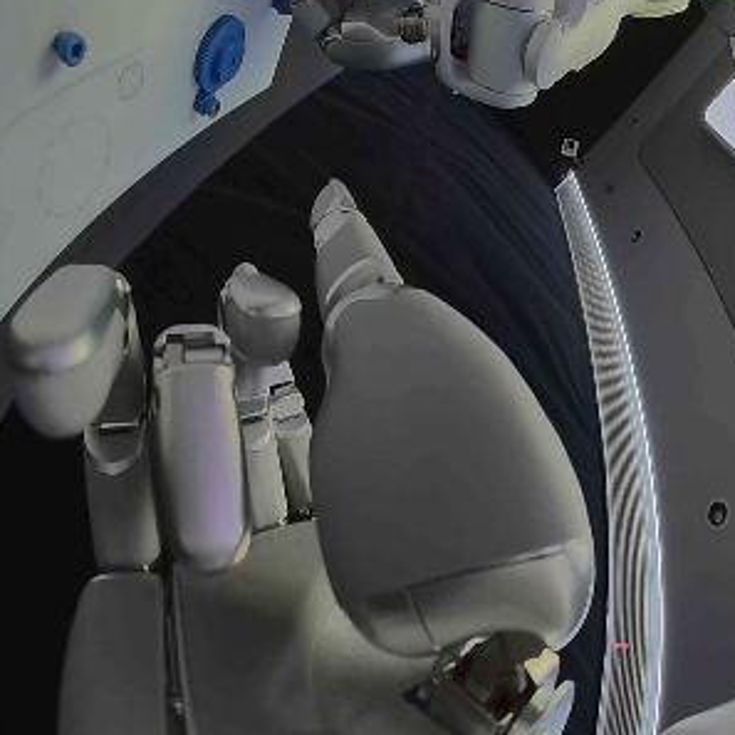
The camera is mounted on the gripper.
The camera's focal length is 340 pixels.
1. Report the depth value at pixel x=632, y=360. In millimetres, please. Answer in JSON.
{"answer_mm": 1457}
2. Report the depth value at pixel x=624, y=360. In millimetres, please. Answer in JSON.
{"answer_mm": 1468}
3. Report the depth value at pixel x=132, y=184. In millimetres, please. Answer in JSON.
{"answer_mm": 222}
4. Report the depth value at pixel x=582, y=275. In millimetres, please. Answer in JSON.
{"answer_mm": 1974}
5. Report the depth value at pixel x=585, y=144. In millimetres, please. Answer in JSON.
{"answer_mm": 2431}
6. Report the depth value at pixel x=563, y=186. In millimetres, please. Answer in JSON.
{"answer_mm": 2611}
